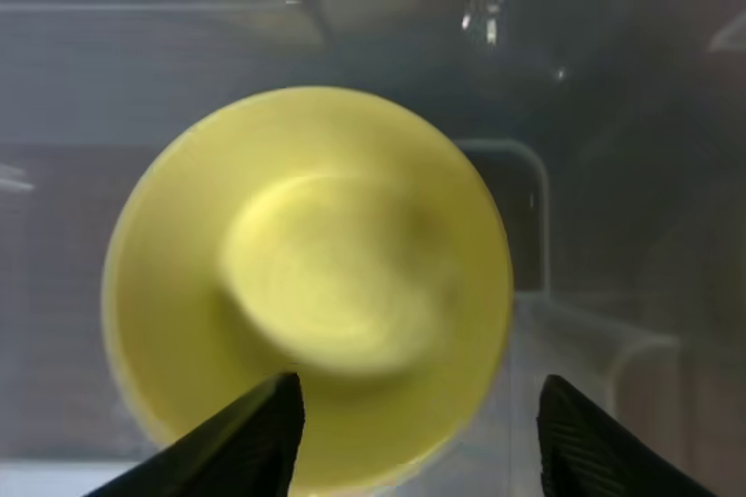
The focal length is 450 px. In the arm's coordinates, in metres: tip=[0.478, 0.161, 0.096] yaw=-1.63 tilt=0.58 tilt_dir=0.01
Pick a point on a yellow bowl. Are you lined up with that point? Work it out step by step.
Yellow bowl: at (373, 181)
Spot straight below the gripper: (423, 373)
Offset right in the image ≈ -0.019 m
Offset up in the image ≈ 0.070 m
Image right, in the arm's axes = (cos(yaw), sin(yaw)) = (cos(-1.63), sin(-1.63)) = (-0.059, -0.998)
Image up, in the arm's axes = (-sin(yaw), cos(yaw)) = (0.998, -0.059)
Move = offset right × image right + offset up × image up = -0.019 × (-0.059, -0.998) + 0.070 × (0.998, -0.059) = (0.071, 0.015) m
Goal = tip + move = (0.478, 0.161) + (0.071, 0.015) = (0.549, 0.176) m
Length of the move = √(0.071² + 0.015²) = 0.073 m
Lined up (within 0.02 m)? 0.073 ≥ 0.02, so no
